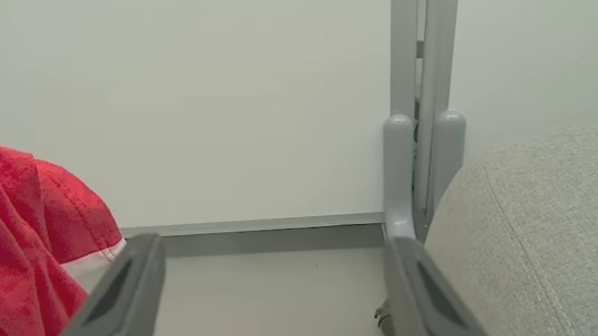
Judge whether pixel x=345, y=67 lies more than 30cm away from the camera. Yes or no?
yes
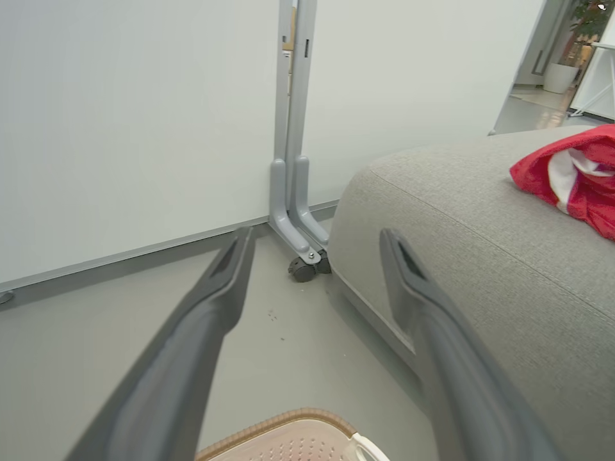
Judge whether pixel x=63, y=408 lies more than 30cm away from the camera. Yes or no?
yes
